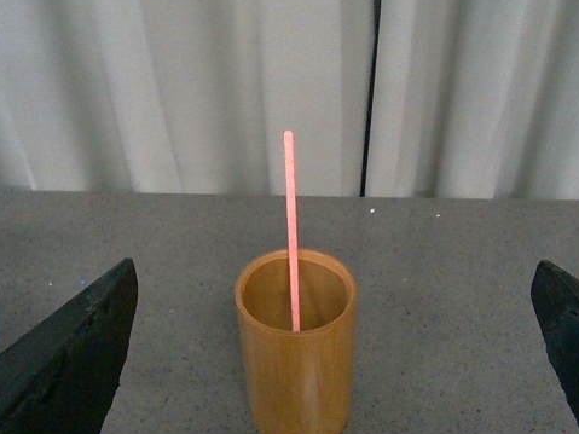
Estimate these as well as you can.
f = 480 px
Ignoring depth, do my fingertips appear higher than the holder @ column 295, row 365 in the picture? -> Yes.
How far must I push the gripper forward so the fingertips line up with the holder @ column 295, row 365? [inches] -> 4.8
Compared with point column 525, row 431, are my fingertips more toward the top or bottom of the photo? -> Top.
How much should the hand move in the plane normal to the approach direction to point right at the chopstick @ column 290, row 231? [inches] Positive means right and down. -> (-0.2, 5.7)
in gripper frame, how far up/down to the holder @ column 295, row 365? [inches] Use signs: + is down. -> 7.4
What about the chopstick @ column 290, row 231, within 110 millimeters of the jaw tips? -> No.
